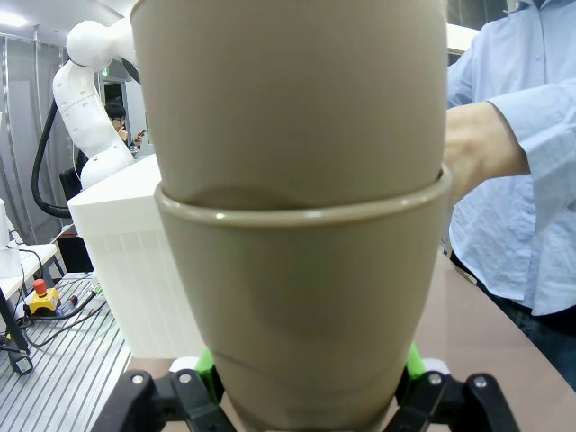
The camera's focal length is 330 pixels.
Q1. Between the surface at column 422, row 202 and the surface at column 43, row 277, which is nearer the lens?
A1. Out of the surface at column 43, row 277 and the surface at column 422, row 202, closest to the camera is the surface at column 422, row 202.

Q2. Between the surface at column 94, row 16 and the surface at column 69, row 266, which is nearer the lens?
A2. Out of the surface at column 69, row 266 and the surface at column 94, row 16, closest to the camera is the surface at column 69, row 266.

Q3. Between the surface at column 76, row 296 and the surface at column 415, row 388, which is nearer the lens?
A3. Out of the surface at column 415, row 388 and the surface at column 76, row 296, closest to the camera is the surface at column 415, row 388.

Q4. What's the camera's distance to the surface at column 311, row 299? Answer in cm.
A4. Looking through the camera, the surface at column 311, row 299 is about 6.3cm away.

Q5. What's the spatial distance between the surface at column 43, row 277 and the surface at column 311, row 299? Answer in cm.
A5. Measured in 3D, the distance from the surface at column 43, row 277 to the surface at column 311, row 299 is 110.5cm.

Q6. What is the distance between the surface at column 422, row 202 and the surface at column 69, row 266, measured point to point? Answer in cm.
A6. Going straight from the surface at column 422, row 202 to the surface at column 69, row 266 covers 264.5cm.

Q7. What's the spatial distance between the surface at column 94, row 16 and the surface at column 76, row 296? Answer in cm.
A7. The 3D distance between the surface at column 94, row 16 and the surface at column 76, row 296 comes to 388.5cm.

